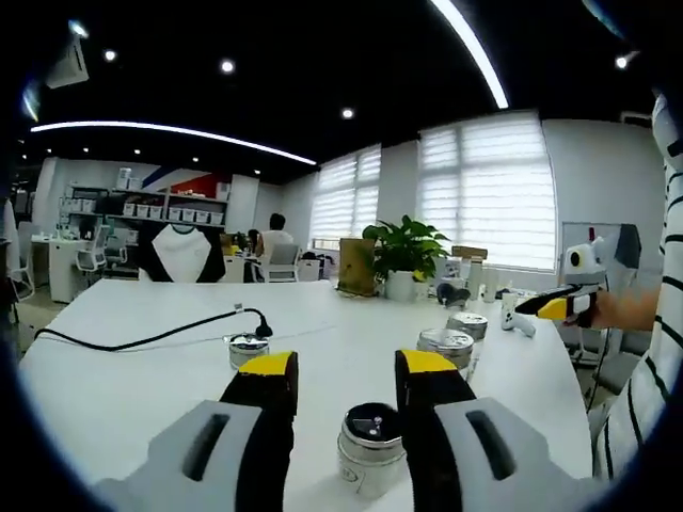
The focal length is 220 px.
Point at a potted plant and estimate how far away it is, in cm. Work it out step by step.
Position in the image: (407, 248)
Edges: (374, 267), (441, 246)
Size in pixels = √((441 − 374)² + (267 − 246)²) = 70 px
Actual size ≈ 29.5 cm
Distance from the camera = focal length × actual size / size in pixels = 220 × 29.5 / 70 = 92.7 cm
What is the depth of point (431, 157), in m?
2.557
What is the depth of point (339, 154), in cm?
379.8
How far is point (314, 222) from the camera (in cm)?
431.7
